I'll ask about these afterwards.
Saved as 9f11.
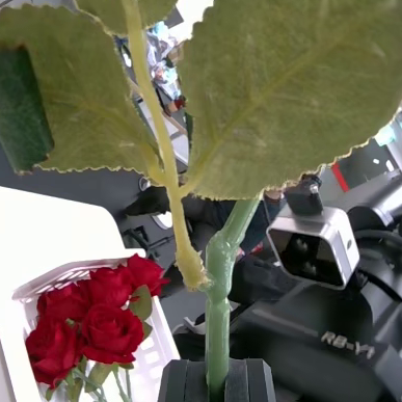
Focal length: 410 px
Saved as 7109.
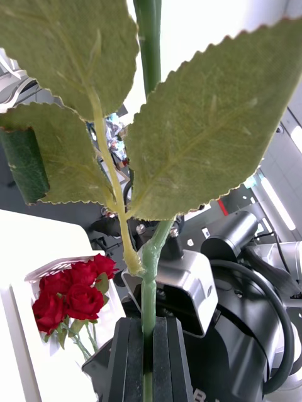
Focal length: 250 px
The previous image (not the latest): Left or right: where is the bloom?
Left
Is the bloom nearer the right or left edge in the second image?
Left
